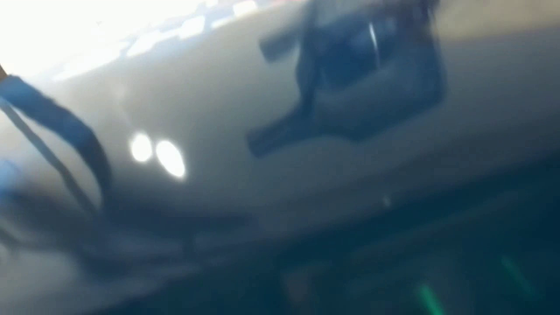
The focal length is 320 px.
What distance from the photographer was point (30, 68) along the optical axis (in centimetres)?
21.7

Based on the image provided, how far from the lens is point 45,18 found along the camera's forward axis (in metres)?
0.204

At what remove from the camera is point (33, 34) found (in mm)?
207

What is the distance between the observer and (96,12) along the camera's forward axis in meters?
0.207

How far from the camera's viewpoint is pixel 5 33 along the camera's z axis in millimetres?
204

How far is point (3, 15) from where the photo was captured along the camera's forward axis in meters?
0.199
